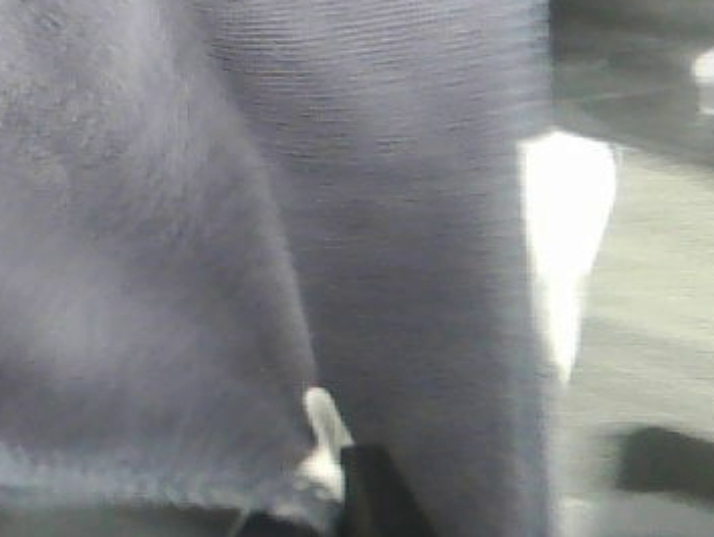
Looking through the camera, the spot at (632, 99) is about 8.5 in away.
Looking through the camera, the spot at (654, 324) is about 9.4 in away.
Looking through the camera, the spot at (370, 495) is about 4.0 in away.
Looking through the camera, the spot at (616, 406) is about 9.9 in away.
